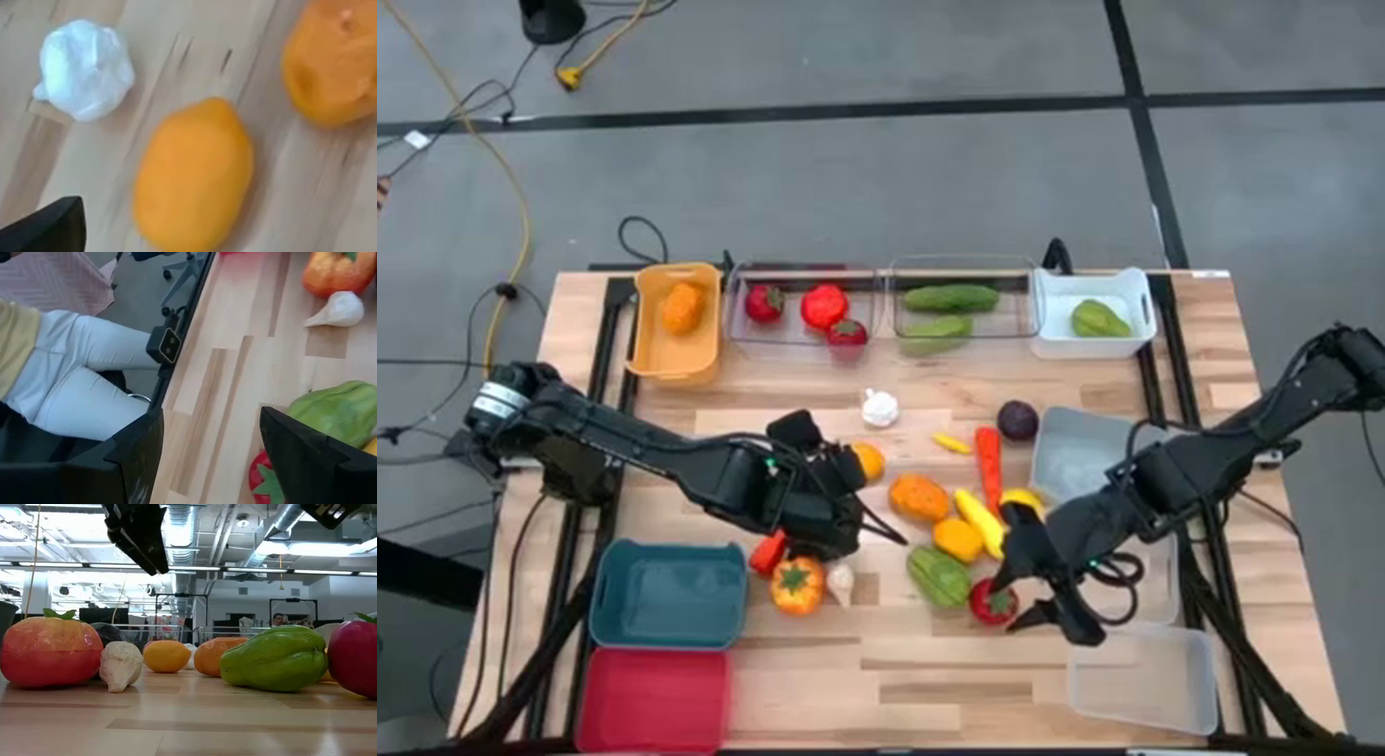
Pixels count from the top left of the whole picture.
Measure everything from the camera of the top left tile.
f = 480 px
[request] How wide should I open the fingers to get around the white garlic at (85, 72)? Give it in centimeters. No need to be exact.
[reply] That'd be about 5 centimeters.
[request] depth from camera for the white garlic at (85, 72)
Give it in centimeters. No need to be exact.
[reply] Looks like 27 centimeters.
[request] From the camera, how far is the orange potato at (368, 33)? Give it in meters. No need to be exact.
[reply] Roughly 0.21 meters from the viewpoint.
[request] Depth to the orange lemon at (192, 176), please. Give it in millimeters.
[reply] I'd estimate 225 millimeters.
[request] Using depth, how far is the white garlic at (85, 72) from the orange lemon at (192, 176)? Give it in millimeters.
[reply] Looks like 91 millimeters.
